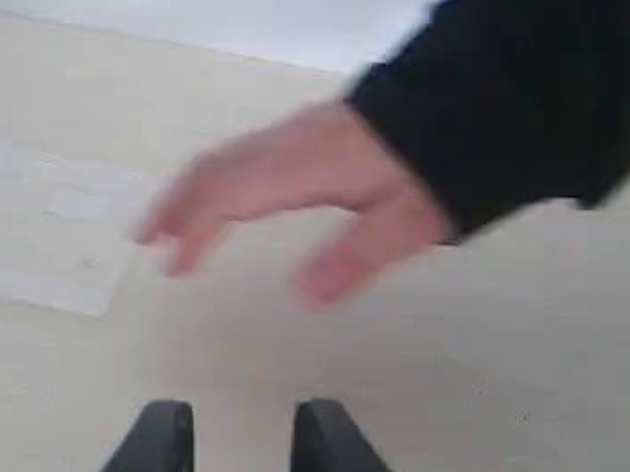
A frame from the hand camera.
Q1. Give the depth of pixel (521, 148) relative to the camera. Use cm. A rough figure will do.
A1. 31

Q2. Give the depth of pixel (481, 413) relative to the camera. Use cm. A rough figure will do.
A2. 41

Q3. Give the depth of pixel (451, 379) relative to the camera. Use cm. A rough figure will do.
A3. 42

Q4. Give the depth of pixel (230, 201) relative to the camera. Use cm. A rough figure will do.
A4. 32

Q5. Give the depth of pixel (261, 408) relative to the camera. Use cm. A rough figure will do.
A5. 38

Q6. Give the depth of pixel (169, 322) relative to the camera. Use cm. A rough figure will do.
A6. 42

